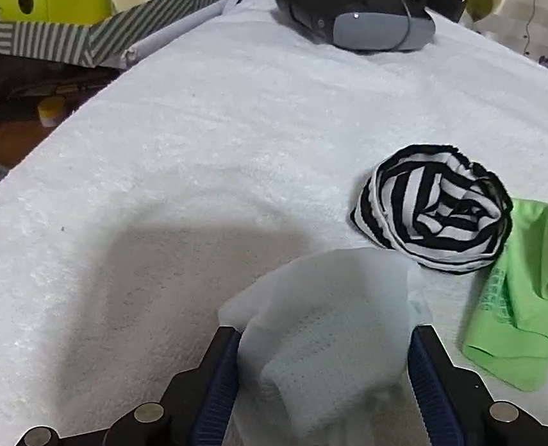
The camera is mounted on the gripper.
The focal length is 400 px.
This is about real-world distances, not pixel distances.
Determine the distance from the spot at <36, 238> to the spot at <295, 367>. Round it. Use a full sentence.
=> The Euclidean distance from the spot at <36, 238> to the spot at <295, 367> measures 13 cm.
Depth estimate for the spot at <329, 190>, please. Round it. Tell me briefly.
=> The depth at the spot at <329, 190> is 19 cm.
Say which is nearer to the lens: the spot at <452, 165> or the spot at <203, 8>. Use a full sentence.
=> Of the spot at <452, 165> and the spot at <203, 8>, the camera is closer to the spot at <452, 165>.
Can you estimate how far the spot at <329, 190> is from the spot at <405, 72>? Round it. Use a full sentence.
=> The straight-line distance between the spot at <405, 72> and the spot at <329, 190> is 17 cm.
